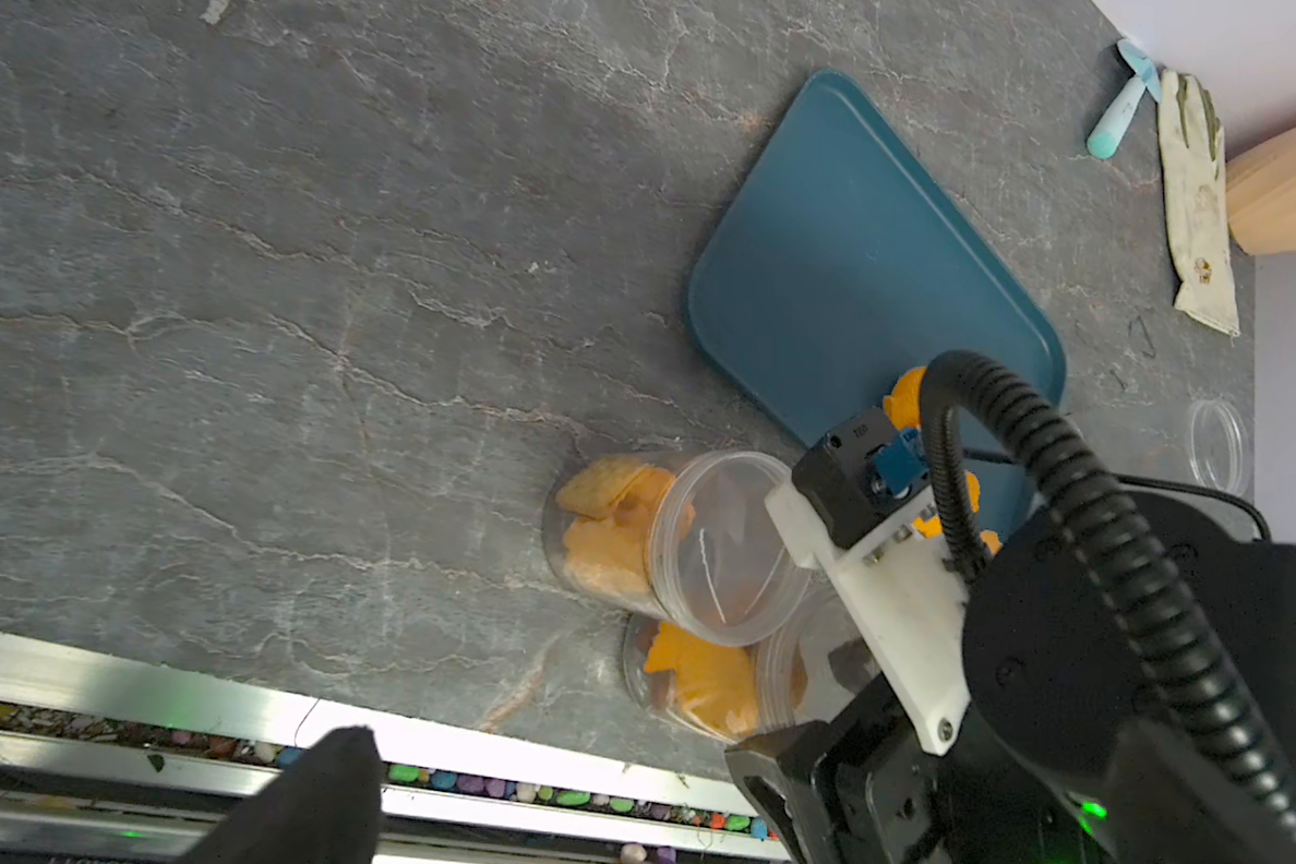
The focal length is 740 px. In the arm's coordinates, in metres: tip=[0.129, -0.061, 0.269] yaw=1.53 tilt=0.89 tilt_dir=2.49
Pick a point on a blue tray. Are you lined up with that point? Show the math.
Blue tray: pixel (844, 277)
Spot straight below the gripper: (359, 607)
Error right in the picture ≈ 0.262 m
Error up in the picture ≈ 0.175 m
Picture right, in the arm's axes = (cos(yaw), sin(yaw)) = (cos(1.53), sin(1.53)) = (0.041, 0.999)
Picture up, in the arm's axes = (-sin(yaw), cos(yaw)) = (-0.999, 0.041)
Move = error right × picture right + error up × picture up = 0.262 × (0.041, 0.999) + 0.175 × (-0.999, 0.041) = (-0.164, 0.269) m
Target = tip + move = (0.129, -0.061) + (-0.164, 0.269) = (-0.035, 0.208) m
Length of the move = √((-0.164)² + 0.269²) = 0.315 m
Lined up (within 0.02 m)? 0.315 ≥ 0.02, so no
